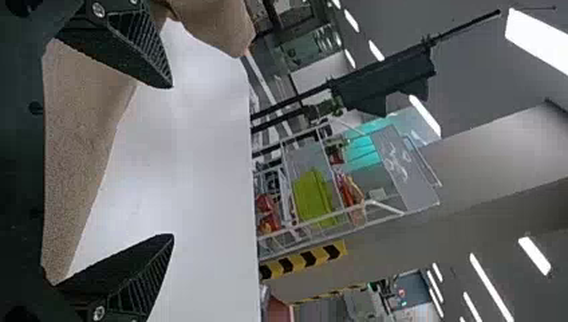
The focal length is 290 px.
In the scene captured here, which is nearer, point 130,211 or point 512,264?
point 130,211

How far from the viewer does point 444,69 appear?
13.534ft

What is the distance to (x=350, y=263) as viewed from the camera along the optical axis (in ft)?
7.865

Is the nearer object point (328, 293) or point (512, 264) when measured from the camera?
point (328, 293)

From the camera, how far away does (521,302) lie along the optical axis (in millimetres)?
4219

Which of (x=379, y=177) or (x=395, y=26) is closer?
(x=379, y=177)

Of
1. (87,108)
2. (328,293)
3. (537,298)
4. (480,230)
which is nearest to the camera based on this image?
(87,108)

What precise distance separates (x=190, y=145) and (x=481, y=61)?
148.11 inches

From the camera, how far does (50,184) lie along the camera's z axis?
20.2 cm

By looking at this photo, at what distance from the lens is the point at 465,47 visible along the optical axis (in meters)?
3.435

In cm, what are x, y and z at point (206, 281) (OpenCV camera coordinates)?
(-10.2, 15.2, 36.3)

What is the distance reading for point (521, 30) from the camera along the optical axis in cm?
218.0

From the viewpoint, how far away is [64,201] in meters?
0.208

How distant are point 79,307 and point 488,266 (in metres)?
6.289

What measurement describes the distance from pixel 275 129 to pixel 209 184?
17.156 ft

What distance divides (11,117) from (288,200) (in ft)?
7.391

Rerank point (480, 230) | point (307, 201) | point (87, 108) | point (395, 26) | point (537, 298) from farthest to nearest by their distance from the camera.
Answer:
point (395, 26)
point (537, 298)
point (480, 230)
point (307, 201)
point (87, 108)

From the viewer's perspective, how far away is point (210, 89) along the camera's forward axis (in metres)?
0.624

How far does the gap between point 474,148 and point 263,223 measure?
1.783 metres

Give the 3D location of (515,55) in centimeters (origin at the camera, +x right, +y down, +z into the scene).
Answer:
(212.1, -97.3, 269.6)

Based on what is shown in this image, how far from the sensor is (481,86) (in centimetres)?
338.4

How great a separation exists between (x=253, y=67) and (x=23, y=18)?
19.381ft

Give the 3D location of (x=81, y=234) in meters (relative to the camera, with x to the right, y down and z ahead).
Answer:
(-0.156, 0.056, 0.217)
